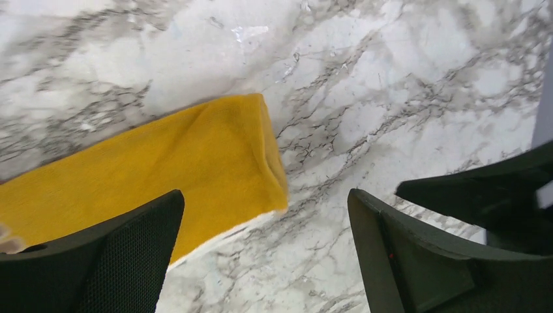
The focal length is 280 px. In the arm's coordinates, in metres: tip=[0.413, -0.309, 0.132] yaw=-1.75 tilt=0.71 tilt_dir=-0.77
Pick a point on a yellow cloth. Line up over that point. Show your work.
Yellow cloth: at (202, 152)
Spot straight below the gripper: (215, 148)
Gap right in the picture ~ -0.012 m
Gap up in the picture ~ -0.003 m
Picture right, in the arm's axes = (cos(yaw), sin(yaw)) = (cos(-1.75), sin(-1.75)) = (-0.178, -0.984)
Picture up, in the arm's axes = (-sin(yaw), cos(yaw)) = (0.984, -0.178)
Move = gap right * picture right + gap up * picture up = -0.012 * (-0.178, -0.984) + (-0.003) * (0.984, -0.178) = (-0.001, 0.012) m
New position = tip + move = (0.413, -0.309) + (-0.001, 0.012) = (0.412, -0.297) m
Length of the move = sqrt((-0.001)**2 + 0.012**2) = 0.012 m
Lined up before the move (within 0.02 m)? 0.012 < 0.02, so yes
